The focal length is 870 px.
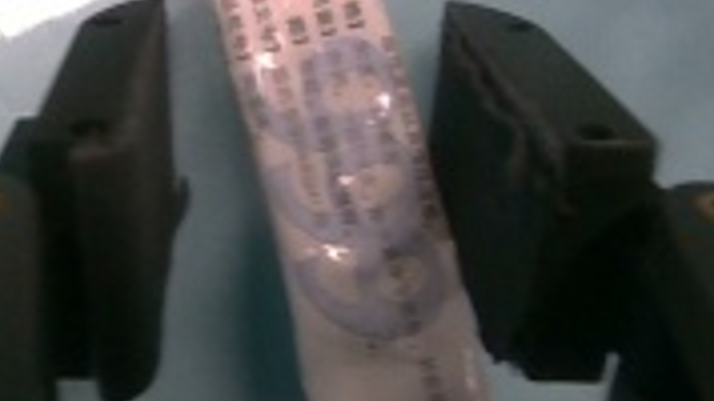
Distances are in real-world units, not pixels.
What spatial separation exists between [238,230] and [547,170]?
0.04m

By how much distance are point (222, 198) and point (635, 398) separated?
0.170ft

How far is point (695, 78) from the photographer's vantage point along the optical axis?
0.12 m

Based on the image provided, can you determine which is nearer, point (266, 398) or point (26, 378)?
point (26, 378)

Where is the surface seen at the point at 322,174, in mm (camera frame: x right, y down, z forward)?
(-4, -3, 86)

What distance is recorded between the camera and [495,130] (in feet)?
0.27

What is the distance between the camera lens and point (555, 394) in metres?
0.12

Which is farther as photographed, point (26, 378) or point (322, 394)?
point (322, 394)

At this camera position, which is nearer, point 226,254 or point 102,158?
point 102,158

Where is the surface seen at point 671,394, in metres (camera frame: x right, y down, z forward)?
(0.024, 0.015, 0.072)

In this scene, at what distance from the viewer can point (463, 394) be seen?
0.283ft

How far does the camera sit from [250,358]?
0.11 meters

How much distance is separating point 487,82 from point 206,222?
0.130 feet

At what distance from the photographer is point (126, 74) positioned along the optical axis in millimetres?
80

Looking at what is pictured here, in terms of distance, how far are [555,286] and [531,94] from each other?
0.056 feet

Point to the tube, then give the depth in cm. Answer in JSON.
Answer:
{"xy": [306, 122], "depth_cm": 8.8}

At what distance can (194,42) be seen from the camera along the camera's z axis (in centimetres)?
10.5

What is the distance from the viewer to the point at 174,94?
0.343ft
